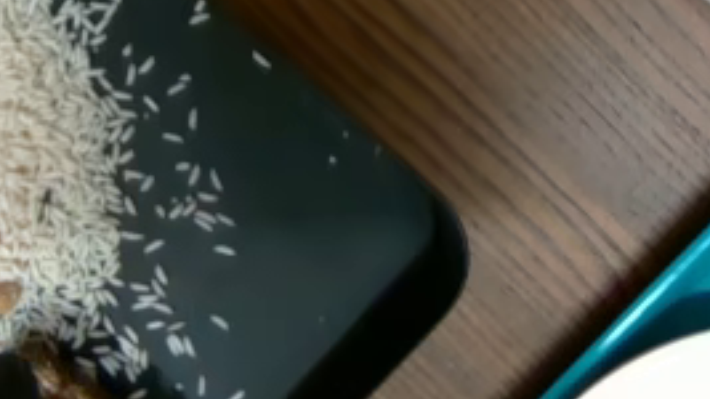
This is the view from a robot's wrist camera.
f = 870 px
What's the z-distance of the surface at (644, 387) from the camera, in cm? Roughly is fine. About 29 centimetres.
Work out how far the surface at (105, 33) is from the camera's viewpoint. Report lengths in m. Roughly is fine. Depth: 0.28 metres.
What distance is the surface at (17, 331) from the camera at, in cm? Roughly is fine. That's 30 centimetres.
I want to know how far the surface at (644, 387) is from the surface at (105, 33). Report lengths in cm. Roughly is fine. ~21 centimetres
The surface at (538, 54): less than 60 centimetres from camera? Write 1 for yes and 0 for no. 1
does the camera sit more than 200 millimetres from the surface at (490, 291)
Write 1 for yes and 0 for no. 1
